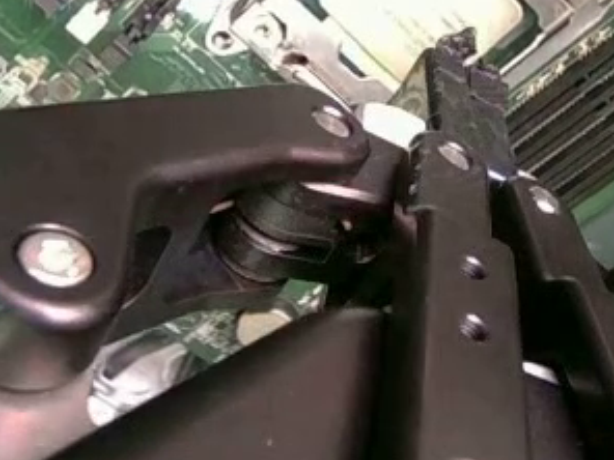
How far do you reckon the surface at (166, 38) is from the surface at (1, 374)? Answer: about 16.8 cm
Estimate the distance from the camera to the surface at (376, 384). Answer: about 8.3 cm
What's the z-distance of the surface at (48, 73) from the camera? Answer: about 23.5 cm
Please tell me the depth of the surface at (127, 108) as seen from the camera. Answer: about 9.7 cm
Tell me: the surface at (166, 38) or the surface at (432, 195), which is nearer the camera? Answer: the surface at (432, 195)
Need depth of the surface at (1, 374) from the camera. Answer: about 7.2 cm
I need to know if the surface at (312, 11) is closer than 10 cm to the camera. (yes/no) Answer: no
